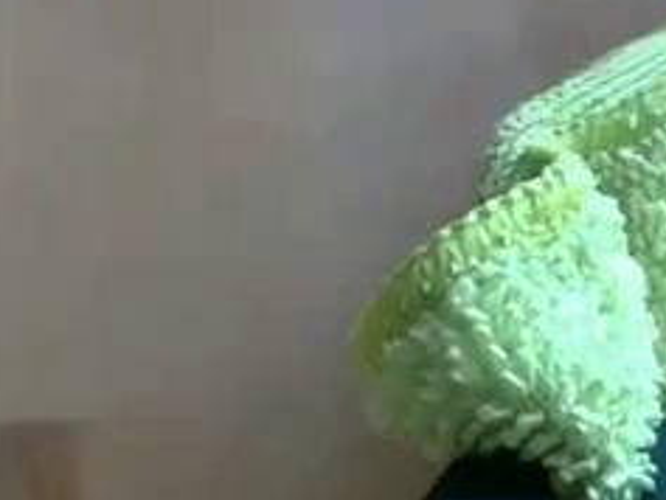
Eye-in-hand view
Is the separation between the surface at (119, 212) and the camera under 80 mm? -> nope
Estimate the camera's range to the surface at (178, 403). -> 13.3 cm
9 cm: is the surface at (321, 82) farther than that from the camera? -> yep
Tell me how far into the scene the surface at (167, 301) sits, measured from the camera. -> 13.5 cm
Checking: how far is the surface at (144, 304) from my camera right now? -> 13.5 cm
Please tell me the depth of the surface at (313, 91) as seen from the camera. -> 13.8 cm
